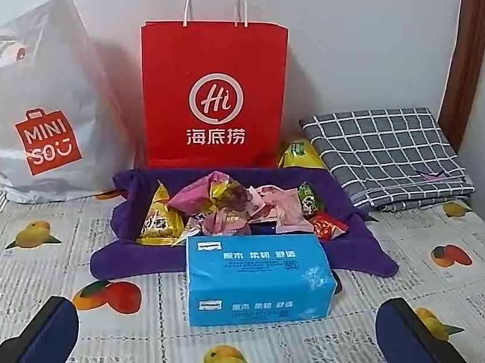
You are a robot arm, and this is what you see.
Query: In the robot's view, is the blue tissue pack located at (256,286) wider than 7.3 inches?
Result: No.
Query: The folded checked cloth located at (385,154) is fixed. To meet it, should the blue tissue pack located at (256,286) go farther from the camera or closer to the camera? Reply with one of those two words.
Result: Farther.
Query: On the screen, to get to the red paper bag located at (213,96), which vertical direction does the folded checked cloth located at (385,154) need to take?
Result: Up.
